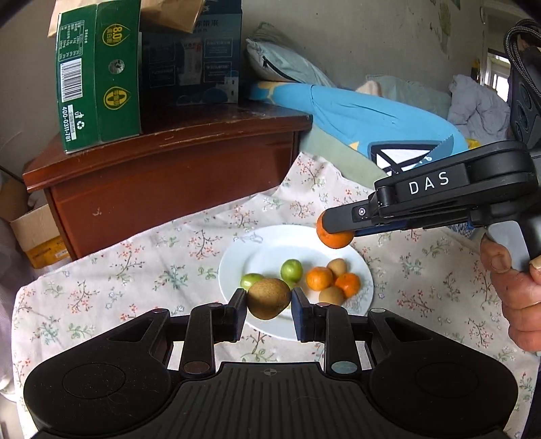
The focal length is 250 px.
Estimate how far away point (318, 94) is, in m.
0.42
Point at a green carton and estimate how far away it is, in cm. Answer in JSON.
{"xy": [98, 74], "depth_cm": 20.8}
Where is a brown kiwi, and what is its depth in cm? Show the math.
Position in the image: (268, 298)
Edge pixels: (269, 278), (269, 319)
Apparent size = 319 - 278 = 41 px
True size: about 2.5 cm
Distance = focal length * true size / apparent size = 250 * 2.5 / 41 = 15.2 cm
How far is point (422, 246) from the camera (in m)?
0.34
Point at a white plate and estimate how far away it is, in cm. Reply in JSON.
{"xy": [270, 246], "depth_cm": 38.0}
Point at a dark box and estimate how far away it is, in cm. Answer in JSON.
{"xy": [192, 57], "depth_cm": 45.2}
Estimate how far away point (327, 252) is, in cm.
37.7
